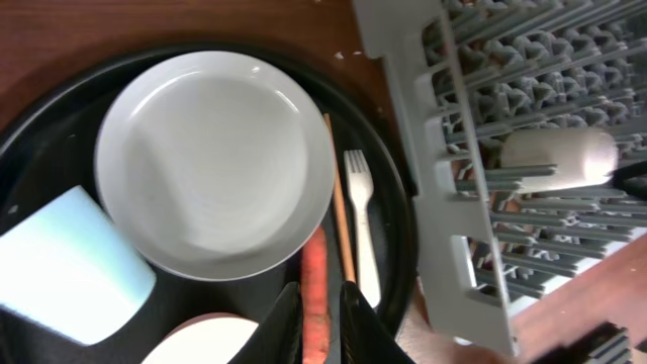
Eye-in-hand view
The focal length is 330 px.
**Question:** Suppose I mirror this picture across its vertical axis. Would the plate @ x=214, y=165 then appear on the left or right?
**Answer:** right

**Question:** Which half of the photo, left or right, would you crop off to keep the part of the plate @ x=214, y=165?
**Answer:** right

